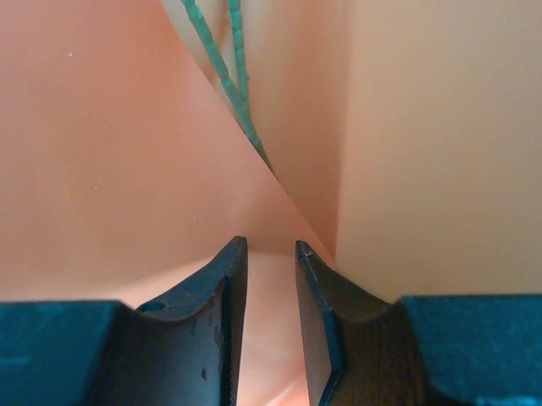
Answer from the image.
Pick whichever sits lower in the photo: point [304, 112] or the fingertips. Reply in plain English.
In the photo, the fingertips appear lower than point [304, 112].
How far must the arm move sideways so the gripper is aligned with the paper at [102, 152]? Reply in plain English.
About 78 millimetres left.
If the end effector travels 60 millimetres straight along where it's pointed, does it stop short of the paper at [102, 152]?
No
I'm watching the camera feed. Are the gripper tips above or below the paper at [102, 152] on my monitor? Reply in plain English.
In the picture, the gripper tips are below the paper at [102, 152].
